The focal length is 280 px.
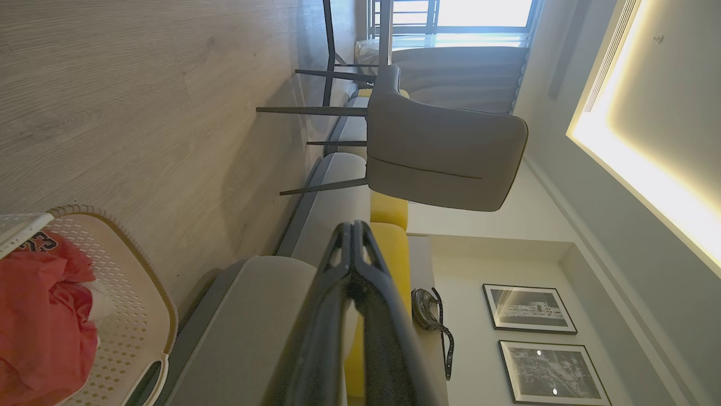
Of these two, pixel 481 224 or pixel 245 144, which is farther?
pixel 481 224

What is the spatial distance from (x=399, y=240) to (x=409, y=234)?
56.8cm

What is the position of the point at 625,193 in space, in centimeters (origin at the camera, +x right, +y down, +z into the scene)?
(226.7, 1.4, 224.5)

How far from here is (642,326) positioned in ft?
6.206

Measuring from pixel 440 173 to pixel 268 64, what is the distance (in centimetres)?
80.5

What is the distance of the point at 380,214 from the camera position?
2315mm

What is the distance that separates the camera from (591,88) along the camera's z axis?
2470 millimetres

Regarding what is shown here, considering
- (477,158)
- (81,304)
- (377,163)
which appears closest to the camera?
(81,304)

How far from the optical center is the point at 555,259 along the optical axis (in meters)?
2.688

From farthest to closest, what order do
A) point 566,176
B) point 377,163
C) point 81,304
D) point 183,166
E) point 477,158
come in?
point 566,176
point 377,163
point 477,158
point 183,166
point 81,304

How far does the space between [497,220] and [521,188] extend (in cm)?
76.4

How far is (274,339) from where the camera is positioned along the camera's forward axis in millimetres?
572

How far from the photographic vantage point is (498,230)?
2689 mm

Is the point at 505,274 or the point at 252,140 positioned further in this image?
the point at 505,274

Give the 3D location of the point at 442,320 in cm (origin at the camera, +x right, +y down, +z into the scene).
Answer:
(68.8, 105.3, 224.0)

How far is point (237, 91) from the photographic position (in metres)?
0.886

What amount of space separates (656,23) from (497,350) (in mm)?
2774

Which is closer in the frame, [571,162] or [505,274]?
[505,274]

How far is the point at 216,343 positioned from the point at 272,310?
126 mm

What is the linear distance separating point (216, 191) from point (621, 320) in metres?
2.860

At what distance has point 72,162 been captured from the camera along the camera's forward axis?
0.421m

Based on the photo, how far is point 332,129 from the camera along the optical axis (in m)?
2.155

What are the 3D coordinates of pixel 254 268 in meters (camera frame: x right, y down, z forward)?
(-0.276, 0.202, 0.724)
